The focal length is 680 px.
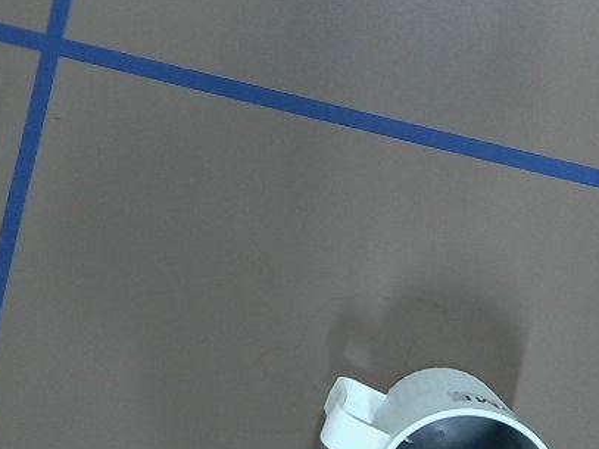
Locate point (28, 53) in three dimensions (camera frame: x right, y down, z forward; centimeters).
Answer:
(-14.8, -9.4, 39.1)

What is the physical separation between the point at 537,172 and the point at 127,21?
241mm

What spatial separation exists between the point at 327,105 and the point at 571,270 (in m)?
0.164

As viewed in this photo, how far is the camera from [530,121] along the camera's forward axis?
1.209 ft

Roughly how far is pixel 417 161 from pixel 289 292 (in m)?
0.102

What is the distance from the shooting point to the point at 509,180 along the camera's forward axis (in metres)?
0.370

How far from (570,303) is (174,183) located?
0.757 ft

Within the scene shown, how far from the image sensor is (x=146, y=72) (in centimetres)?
38.6

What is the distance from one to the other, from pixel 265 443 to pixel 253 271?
9.8cm

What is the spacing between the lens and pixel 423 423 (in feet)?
0.934

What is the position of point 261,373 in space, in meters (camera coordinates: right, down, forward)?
(-0.021, 0.084, 0.384)

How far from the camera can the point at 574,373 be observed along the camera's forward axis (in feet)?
1.210

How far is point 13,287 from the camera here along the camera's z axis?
394 mm

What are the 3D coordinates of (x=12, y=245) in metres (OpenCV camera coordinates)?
(-0.159, 0.012, 0.394)

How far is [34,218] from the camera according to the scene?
393 millimetres

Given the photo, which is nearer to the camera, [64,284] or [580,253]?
[580,253]

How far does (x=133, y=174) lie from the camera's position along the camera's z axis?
388mm

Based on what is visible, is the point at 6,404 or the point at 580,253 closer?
the point at 580,253

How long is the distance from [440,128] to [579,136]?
76 mm

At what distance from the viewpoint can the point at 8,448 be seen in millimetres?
396
